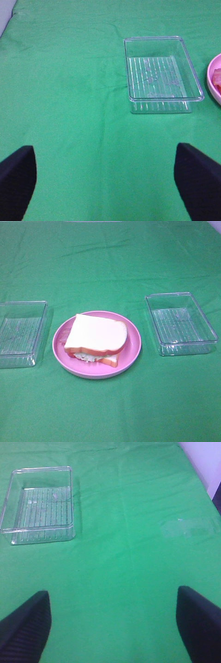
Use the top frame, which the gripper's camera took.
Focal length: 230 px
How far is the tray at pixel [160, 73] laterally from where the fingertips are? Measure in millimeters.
right: 133

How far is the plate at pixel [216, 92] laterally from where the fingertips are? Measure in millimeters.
right: 218

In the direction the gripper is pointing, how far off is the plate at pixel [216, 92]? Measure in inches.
12.2

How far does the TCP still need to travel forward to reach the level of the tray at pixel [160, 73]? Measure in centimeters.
39.9

